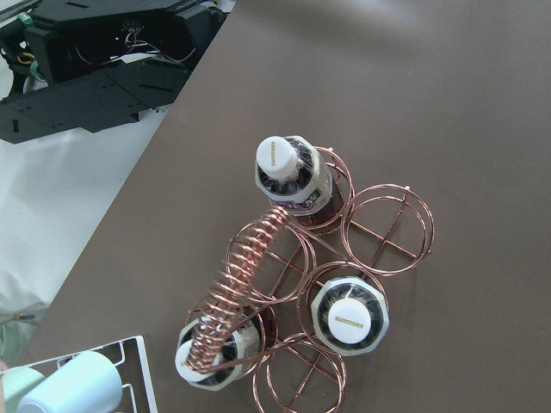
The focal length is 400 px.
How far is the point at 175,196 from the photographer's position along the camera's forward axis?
0.58 meters

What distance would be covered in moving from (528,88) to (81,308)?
2.183ft

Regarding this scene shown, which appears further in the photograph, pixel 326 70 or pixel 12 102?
pixel 12 102

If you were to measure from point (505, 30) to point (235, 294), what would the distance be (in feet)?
1.69

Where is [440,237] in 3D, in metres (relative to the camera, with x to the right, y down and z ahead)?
(0.196, 0.035, 0.479)

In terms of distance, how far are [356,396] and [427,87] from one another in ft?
1.29

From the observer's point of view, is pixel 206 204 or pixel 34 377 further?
pixel 206 204

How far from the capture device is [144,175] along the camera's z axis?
59.7cm

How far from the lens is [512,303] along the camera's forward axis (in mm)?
447

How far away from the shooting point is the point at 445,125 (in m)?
0.50

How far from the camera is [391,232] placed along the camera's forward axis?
0.49 meters

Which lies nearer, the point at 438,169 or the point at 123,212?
the point at 438,169

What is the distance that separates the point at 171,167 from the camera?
588 mm

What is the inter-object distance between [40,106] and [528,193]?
0.71m

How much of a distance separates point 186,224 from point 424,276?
0.32m

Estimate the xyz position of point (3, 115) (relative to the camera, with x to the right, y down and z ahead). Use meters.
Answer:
(-0.452, -0.155, 0.662)

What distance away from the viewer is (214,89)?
59.5 cm

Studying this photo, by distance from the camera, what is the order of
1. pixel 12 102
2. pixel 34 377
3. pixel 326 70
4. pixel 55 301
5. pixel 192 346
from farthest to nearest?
1. pixel 12 102
2. pixel 55 301
3. pixel 326 70
4. pixel 34 377
5. pixel 192 346

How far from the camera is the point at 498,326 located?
44.6 cm

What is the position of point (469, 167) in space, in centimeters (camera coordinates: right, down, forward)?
(23.5, -5.0, 48.6)

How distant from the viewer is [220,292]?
20.2 cm

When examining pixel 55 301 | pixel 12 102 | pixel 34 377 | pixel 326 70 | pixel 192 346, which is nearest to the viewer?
pixel 192 346

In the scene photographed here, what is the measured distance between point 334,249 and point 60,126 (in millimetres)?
542
